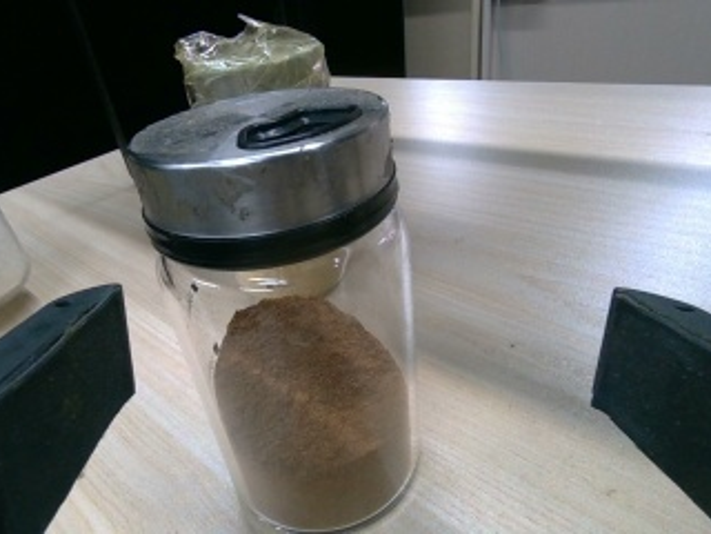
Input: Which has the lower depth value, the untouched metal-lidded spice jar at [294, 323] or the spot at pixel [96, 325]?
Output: spot at pixel [96, 325]
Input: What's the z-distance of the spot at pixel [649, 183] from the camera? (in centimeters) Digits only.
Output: 29.0
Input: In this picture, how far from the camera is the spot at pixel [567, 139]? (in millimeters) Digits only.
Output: 366
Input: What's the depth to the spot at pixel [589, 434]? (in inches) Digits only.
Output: 6.1
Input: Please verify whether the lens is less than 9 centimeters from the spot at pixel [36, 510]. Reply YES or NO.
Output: YES
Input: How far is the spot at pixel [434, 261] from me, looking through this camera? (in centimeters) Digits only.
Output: 24.6
